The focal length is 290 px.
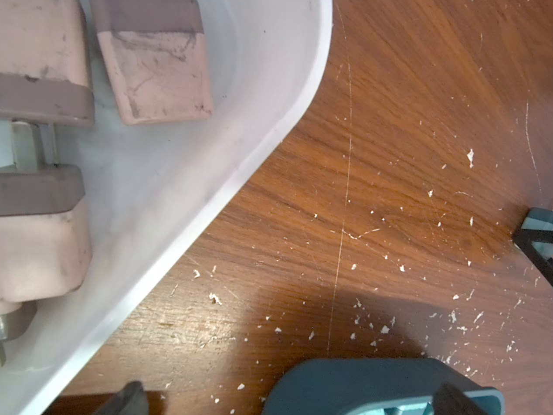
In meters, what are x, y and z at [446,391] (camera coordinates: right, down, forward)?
(0.051, 0.051, 0.084)

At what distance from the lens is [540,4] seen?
0.830ft

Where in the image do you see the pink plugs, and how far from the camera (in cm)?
(12, 44), 10.5 cm

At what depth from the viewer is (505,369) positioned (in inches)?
15.62

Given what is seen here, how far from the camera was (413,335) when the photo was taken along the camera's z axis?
0.288 m

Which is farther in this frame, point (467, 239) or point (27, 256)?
point (467, 239)

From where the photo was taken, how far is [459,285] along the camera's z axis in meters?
0.302

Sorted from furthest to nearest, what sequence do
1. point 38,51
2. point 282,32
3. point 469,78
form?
point 469,78 → point 282,32 → point 38,51

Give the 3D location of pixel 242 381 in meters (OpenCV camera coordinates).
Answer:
(-0.024, 0.119, 0.213)

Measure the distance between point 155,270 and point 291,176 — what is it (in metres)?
0.108

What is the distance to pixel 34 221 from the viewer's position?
0.107 m

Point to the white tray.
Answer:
(290, 119)

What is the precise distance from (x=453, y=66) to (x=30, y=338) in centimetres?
31.5

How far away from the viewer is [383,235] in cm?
24.0

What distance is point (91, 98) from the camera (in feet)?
0.401

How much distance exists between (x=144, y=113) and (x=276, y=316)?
0.497 feet

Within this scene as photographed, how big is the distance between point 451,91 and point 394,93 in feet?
0.200

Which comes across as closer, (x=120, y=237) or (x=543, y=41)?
(x=120, y=237)

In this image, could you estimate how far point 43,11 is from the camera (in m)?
0.107
